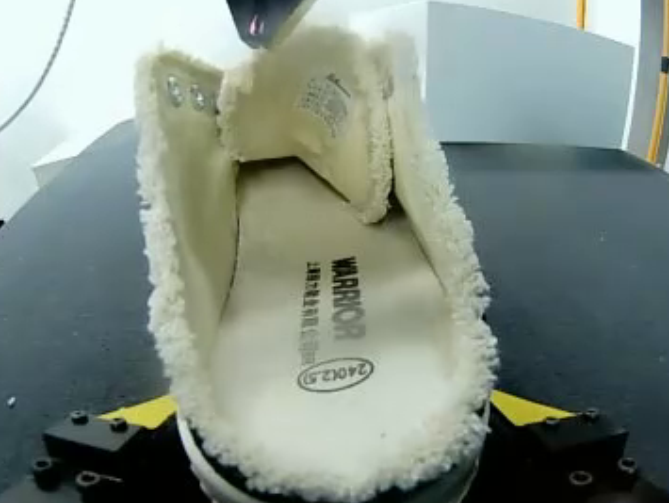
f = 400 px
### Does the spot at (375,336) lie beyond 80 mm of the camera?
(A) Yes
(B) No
(A)

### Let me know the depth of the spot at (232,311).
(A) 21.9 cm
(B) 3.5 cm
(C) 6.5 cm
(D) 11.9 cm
(D)

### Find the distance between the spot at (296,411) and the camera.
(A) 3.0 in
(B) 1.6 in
(A)

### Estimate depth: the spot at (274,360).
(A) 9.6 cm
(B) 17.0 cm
(A)

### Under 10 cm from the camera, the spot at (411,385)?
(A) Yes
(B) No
(A)

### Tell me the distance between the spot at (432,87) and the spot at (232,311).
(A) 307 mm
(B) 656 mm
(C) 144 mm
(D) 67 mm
(A)

